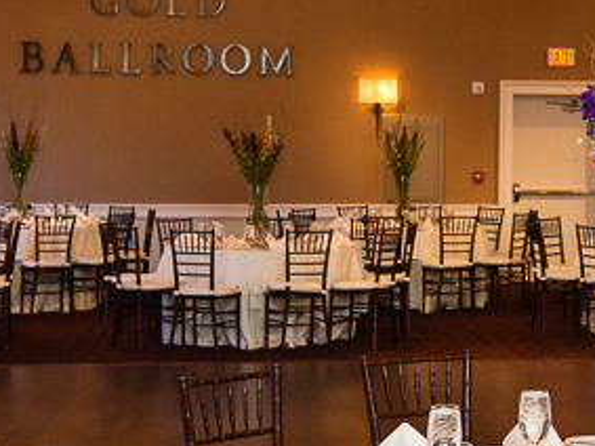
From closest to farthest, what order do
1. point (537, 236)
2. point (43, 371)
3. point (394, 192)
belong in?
point (43, 371) < point (537, 236) < point (394, 192)

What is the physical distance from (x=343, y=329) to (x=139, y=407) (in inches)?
129

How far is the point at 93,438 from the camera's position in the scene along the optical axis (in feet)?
23.0

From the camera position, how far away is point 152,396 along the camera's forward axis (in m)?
8.15

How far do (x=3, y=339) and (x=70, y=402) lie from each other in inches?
116

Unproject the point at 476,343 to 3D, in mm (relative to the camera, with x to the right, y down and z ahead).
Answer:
(1453, 985, 10382)

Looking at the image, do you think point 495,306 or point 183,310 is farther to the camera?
point 495,306

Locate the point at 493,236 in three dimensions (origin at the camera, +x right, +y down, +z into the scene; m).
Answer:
(2.12, 0.15, 13.77)

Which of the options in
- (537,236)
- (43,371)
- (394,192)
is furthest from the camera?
(394,192)

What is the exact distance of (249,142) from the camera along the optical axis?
11.0 m

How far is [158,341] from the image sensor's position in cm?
1074

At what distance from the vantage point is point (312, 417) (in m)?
7.48

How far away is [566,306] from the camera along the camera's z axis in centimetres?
1191

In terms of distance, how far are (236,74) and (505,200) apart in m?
3.28

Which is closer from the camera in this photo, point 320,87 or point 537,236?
point 537,236

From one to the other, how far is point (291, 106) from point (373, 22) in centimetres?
130

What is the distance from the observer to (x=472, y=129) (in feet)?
46.1

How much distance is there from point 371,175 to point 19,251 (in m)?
3.84

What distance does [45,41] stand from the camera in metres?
14.1

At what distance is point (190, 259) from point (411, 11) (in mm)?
5120

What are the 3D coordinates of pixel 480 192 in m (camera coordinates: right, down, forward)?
(2.03, -0.33, 14.11)

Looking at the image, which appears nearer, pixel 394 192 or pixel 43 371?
pixel 43 371

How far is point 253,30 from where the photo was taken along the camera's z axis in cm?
1405
